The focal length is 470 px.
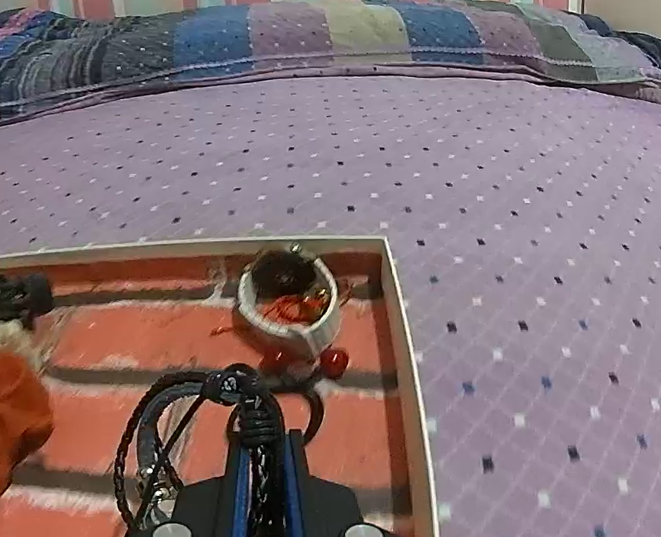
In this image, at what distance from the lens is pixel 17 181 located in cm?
54.8

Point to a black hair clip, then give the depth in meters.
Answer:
[20,294], 0.282 meters

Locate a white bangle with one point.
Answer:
(291, 309)

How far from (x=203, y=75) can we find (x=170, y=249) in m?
0.694

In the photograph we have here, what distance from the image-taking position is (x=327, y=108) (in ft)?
2.335

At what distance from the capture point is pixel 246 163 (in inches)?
20.40

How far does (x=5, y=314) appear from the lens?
0.270 m

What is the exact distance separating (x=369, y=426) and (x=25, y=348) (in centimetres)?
20.9

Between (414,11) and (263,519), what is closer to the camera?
(263,519)

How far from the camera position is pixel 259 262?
30.2 centimetres

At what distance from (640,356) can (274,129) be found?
516mm

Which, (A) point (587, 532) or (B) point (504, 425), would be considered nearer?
(A) point (587, 532)

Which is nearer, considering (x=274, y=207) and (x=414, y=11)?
(x=274, y=207)

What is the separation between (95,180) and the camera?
520 mm

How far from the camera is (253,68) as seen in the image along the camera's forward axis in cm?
89.3

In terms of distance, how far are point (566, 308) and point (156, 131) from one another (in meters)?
0.591

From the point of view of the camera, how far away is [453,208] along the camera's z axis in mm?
432

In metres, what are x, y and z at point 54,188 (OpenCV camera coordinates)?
(-0.343, -0.113, 0.521)

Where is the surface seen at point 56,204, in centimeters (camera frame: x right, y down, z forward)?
(-31.2, -8.3, 47.9)

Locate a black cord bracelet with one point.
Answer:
(169, 425)
